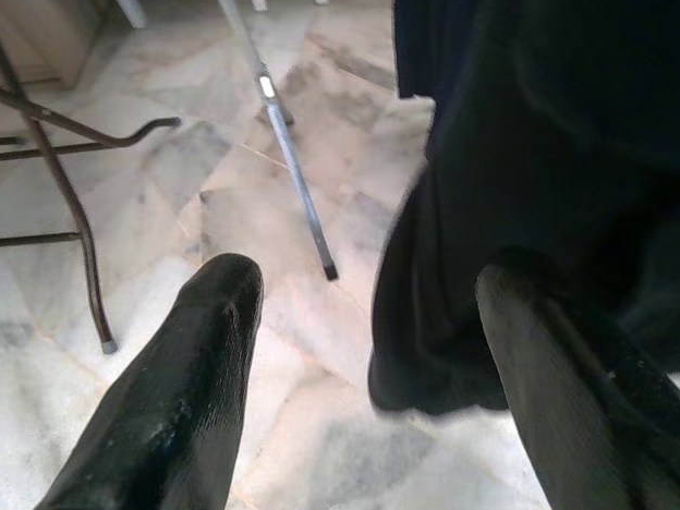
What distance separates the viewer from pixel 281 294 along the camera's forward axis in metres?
0.842

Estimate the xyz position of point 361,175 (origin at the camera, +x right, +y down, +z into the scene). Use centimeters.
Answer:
(4.6, -17.1, 95.2)

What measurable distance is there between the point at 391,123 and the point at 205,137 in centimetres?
44.6

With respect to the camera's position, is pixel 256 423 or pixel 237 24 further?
pixel 256 423

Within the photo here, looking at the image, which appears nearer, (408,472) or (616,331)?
(616,331)

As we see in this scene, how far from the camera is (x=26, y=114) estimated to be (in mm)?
690

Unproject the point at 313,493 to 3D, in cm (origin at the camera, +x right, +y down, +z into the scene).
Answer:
(-4.3, 38.6, 70.0)

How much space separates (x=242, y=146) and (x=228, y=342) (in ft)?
3.311

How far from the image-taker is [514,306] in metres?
0.083

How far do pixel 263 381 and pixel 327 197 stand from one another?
40.0cm

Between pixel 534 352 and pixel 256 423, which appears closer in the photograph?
pixel 534 352

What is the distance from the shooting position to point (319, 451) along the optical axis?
730 millimetres

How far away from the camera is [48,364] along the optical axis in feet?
2.791

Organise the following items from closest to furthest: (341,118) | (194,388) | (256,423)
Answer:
(194,388) < (256,423) < (341,118)

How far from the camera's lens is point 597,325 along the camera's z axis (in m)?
0.067

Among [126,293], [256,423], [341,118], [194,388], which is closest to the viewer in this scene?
[194,388]

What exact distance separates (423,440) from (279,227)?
1.605 ft

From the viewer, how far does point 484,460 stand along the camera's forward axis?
2.278 feet

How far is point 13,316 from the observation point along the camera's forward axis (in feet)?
2.983

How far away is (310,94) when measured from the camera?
1090mm

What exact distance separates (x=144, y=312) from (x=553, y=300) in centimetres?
90.1

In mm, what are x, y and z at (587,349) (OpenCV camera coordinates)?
(37, 14, 64)
